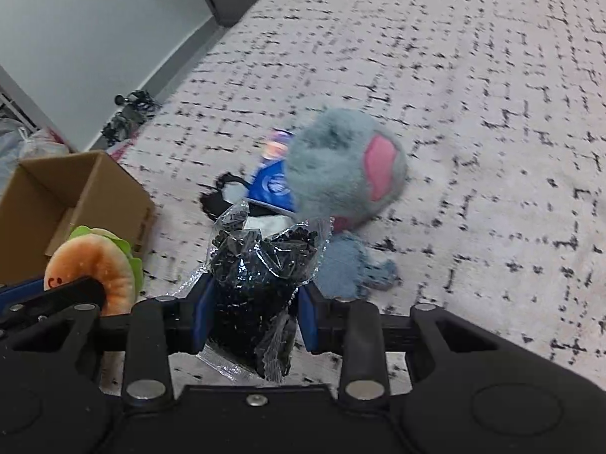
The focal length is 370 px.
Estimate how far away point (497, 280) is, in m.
0.194
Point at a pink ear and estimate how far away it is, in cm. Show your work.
Location: (380, 153)
Endpoints: (373, 201), (382, 136)
Span in the image = sqrt((382 - 373)^2 + (201 - 136)^2) = 66 px
Actual span: about 4.7 cm
Depth = focal length * actual span / span in the image = 370 * 4.7 / 66 = 26.3 cm
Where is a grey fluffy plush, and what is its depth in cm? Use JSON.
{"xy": [324, 169], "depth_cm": 25.5}
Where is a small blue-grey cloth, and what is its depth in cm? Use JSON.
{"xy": [346, 272], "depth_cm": 24.4}
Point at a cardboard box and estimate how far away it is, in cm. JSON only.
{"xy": [52, 196], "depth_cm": 41.0}
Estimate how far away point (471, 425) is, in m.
0.041
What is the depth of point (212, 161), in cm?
38.7
